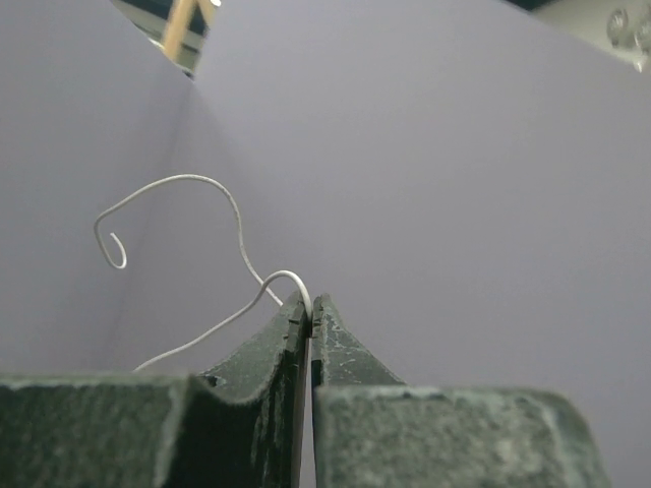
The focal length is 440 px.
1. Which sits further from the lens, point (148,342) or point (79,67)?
point (148,342)
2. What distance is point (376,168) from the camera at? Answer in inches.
30.7
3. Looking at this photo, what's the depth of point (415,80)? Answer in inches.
29.8
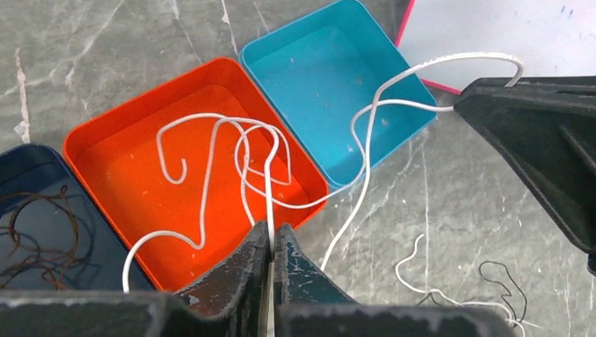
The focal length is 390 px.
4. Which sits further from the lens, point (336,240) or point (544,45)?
point (544,45)
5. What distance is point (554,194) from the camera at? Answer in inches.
6.1
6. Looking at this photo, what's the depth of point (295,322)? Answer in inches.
1.3
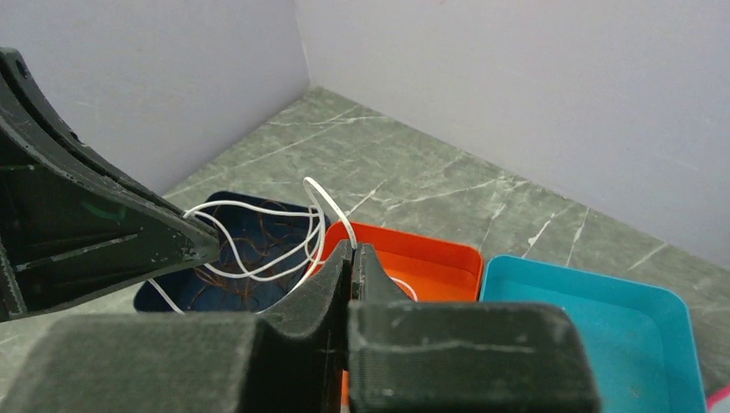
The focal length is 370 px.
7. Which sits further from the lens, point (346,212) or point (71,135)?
point (346,212)
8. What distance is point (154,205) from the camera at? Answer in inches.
6.9
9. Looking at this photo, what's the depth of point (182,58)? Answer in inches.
22.1
